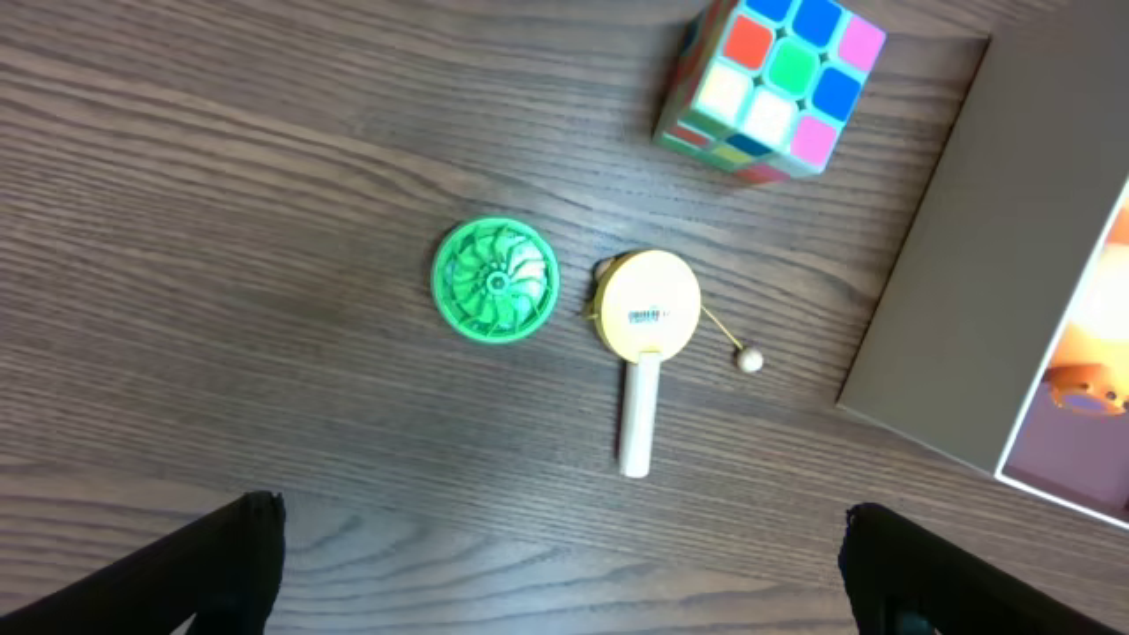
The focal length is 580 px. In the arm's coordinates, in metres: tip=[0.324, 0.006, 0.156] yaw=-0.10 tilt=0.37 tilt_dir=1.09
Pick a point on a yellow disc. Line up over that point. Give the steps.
Yellow disc: pixel (648, 293)
Where the gripper would land: (512, 353)
Gap right in the image ≈ 0.058 m
Gap up in the image ≈ 0.028 m
Image right, in the arm's axes = (cos(yaw), sin(yaw)) = (cos(-0.10), sin(-0.10)) = (0.995, -0.100)
Image up, in the arm's axes = (-sin(yaw), cos(yaw)) = (0.100, 0.995)
Move = gap right · image right + gap up · image up = 0.058 · (0.995, -0.100) + 0.028 · (0.100, 0.995) = (0.061, 0.022) m
New position = tip + move = (0.324, 0.006) + (0.061, 0.022) = (0.385, 0.028) m
Distance to move = √(0.061² + 0.022²) = 0.065 m
Already lined up (within 0.02 m)? 0.065 ≥ 0.02, so no
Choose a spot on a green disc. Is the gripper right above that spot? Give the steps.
Green disc: pixel (496, 274)
Where the gripper would land: (512, 353)
Gap right in the image ≈ -0.008 m
Gap up in the image ≈ 0.036 m
Image right, in the arm's axes = (cos(yaw), sin(yaw)) = (cos(-0.10), sin(-0.10)) = (0.995, -0.100)
Image up, in the arm's axes = (-sin(yaw), cos(yaw)) = (0.100, 0.995)
Move = gap right · image right + gap up · image up = -0.008 · (0.995, -0.100) + 0.036 · (0.100, 0.995) = (-0.004, 0.037) m
New position = tip + move = (0.324, 0.006) + (-0.004, 0.037) = (0.320, 0.043) m
Distance to move = √((-0.004)² + 0.037²) = 0.037 m
Lined up (within 0.02 m)? 0.037 ≥ 0.02, so no
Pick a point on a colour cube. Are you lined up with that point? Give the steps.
Colour cube: pixel (778, 59)
Where the gripper would land: (512, 353)
Gap right in the image ≈ 0.091 m
Gap up in the image ≈ 0.114 m
Image right, in the arm's axes = (cos(yaw), sin(yaw)) = (cos(-0.10), sin(-0.10)) = (0.995, -0.100)
Image up, in the arm's axes = (-sin(yaw), cos(yaw)) = (0.100, 0.995)
Move = gap right · image right + gap up · image up = 0.091 · (0.995, -0.100) + 0.114 · (0.100, 0.995) = (0.102, 0.104) m
New position = tip + move = (0.324, 0.006) + (0.102, 0.104) = (0.426, 0.110) m
Distance to move = √(0.102² + 0.104²) = 0.146 m
Lined up (within 0.02 m)? 0.146 ≥ 0.02, so no
